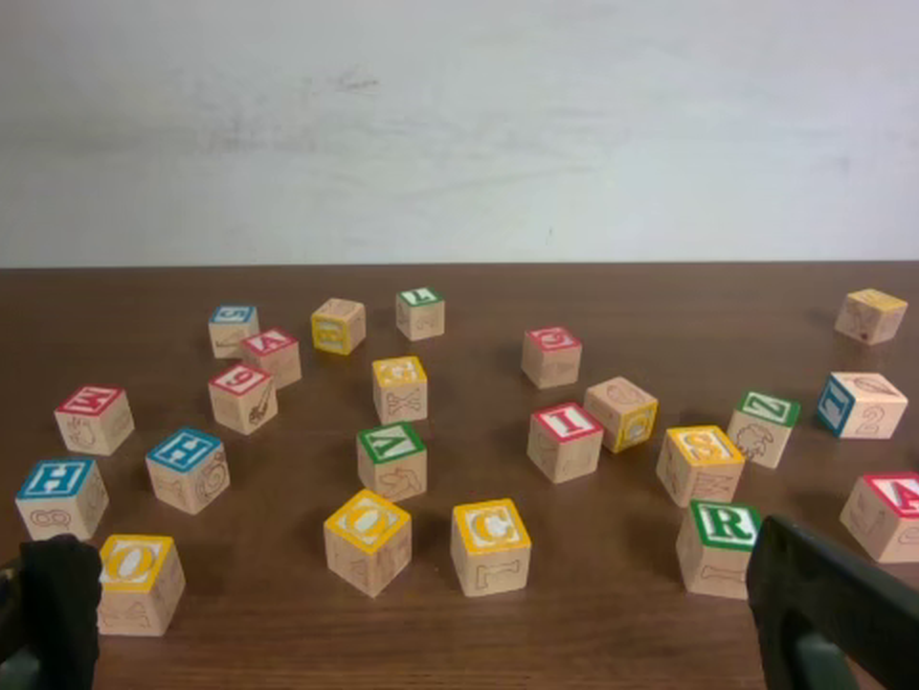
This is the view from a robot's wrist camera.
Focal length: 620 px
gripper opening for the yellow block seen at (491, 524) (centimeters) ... 2.9
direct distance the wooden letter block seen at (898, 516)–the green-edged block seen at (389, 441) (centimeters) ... 24.9
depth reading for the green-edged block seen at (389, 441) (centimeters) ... 34.0
